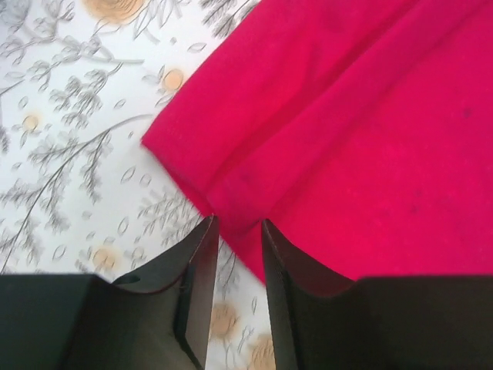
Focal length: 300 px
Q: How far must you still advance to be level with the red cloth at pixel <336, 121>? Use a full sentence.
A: The red cloth at pixel <336, 121> lies ahead of the gripper tips, along the gripper axis, by 0.053 m.
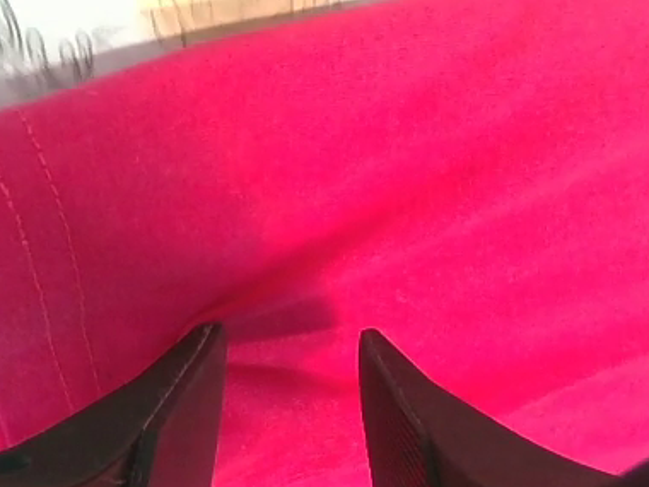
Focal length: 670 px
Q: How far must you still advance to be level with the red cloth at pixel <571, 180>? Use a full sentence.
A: The red cloth at pixel <571, 180> lies ahead of the gripper tips, along the gripper axis, by 0.037 m.
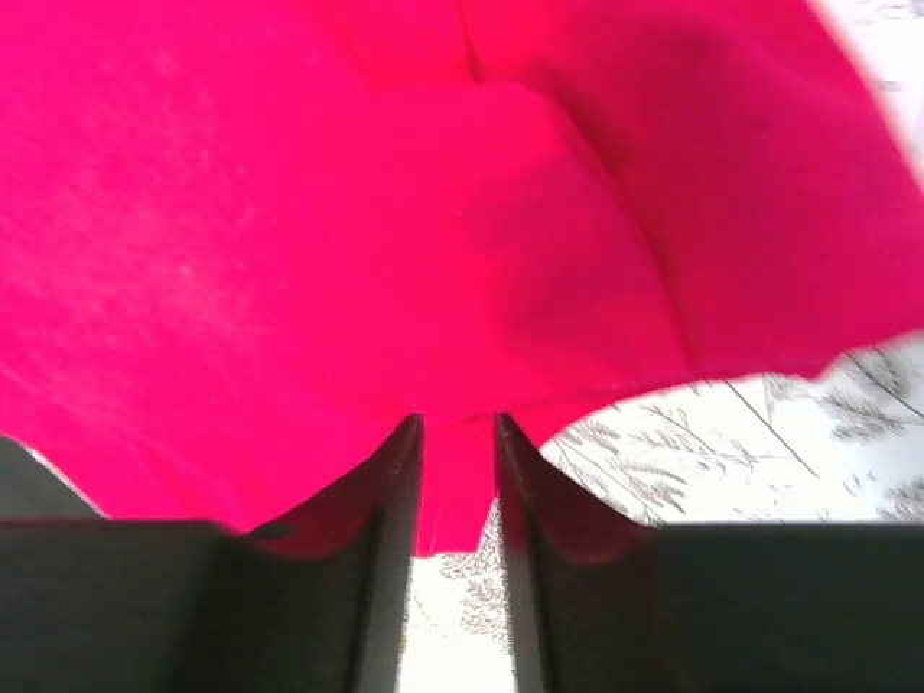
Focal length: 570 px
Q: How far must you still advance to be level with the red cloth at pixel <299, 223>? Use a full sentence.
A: The red cloth at pixel <299, 223> lies ahead of the gripper tips, along the gripper axis, by 0.075 m.
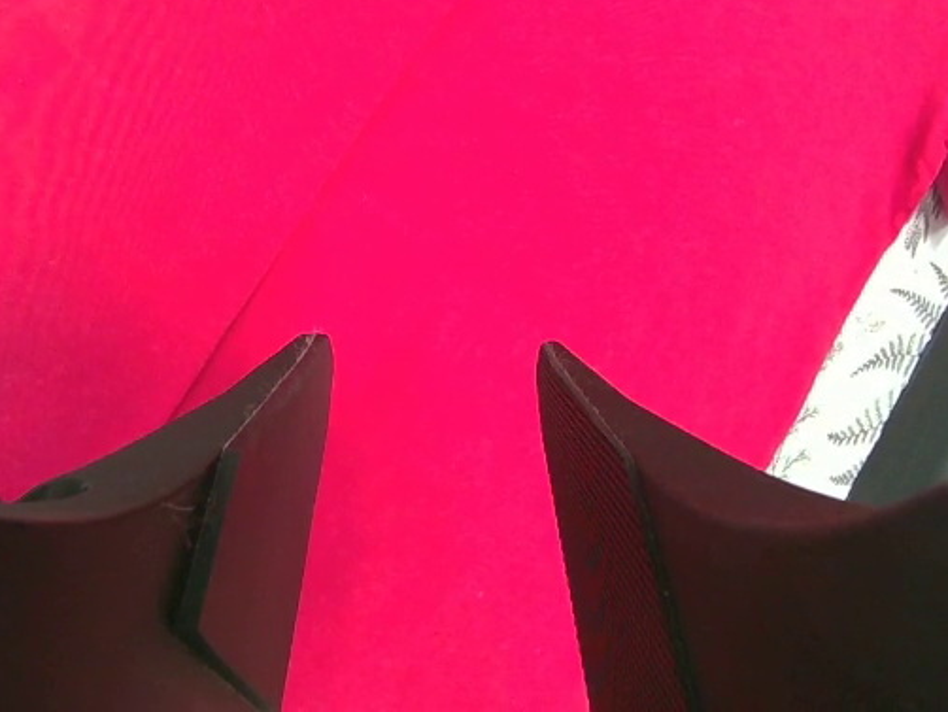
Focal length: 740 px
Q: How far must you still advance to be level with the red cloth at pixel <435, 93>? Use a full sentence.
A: The red cloth at pixel <435, 93> lies ahead of the gripper tips, along the gripper axis, by 0.112 m.
